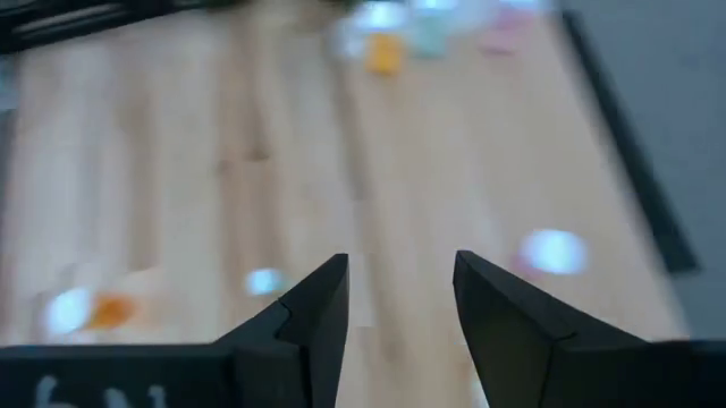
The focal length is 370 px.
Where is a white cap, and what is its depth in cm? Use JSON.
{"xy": [553, 249], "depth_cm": 27.2}
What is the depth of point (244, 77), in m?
0.53
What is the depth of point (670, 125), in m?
1.23
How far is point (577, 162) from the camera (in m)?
0.29
